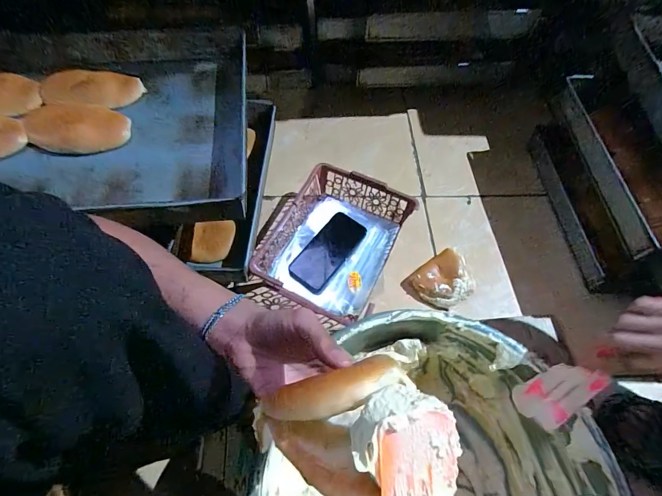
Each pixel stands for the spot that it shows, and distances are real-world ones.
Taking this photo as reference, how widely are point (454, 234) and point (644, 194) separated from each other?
1.204 feet

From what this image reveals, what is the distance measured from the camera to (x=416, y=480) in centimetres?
19.1

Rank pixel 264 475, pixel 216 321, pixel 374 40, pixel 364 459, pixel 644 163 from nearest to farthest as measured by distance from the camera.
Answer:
pixel 364 459, pixel 216 321, pixel 264 475, pixel 644 163, pixel 374 40

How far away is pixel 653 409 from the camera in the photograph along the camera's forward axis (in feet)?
1.756

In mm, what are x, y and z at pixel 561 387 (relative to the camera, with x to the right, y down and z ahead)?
(281, 170, 416)

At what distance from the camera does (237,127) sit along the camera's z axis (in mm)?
602

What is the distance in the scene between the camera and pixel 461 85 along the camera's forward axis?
0.907m

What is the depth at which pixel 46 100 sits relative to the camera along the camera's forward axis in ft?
2.055

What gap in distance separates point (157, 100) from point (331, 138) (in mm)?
396

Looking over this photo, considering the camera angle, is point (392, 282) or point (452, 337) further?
point (392, 282)

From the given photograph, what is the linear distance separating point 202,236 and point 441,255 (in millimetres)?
463

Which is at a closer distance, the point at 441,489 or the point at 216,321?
the point at 441,489

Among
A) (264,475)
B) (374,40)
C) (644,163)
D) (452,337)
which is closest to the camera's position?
(264,475)

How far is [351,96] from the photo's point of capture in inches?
39.08

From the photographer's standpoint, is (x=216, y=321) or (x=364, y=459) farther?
(x=216, y=321)

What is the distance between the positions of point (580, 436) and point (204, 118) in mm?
730

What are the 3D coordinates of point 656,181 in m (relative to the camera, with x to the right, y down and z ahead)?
(0.638, -0.132, 0.669)

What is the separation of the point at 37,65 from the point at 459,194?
92.8 centimetres

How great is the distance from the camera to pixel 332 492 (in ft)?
0.658

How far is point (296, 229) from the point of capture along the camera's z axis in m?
0.710

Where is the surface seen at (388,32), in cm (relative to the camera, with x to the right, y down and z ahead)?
(13.3, -50.1, 79.2)

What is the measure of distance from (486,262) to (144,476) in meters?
0.709

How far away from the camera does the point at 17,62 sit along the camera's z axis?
0.673m
